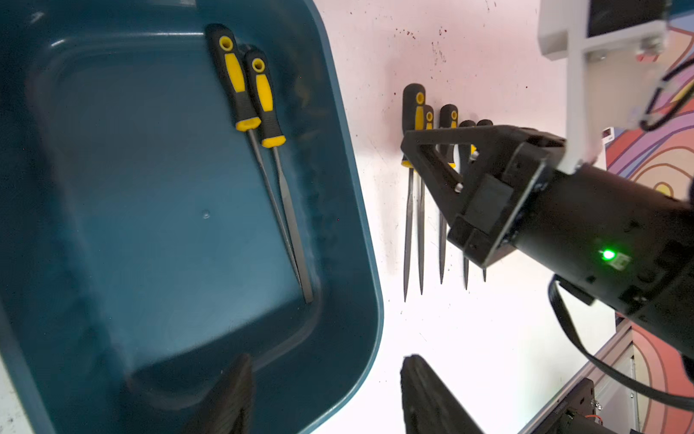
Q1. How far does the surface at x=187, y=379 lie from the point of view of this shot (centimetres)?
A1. 18.0

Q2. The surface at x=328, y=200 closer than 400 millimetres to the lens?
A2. yep

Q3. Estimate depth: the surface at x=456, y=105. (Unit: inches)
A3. 12.7

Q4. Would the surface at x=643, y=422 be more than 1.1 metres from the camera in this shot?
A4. nope

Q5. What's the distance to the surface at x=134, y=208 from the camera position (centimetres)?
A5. 16.2

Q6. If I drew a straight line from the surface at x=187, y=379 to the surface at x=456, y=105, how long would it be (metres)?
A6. 0.337

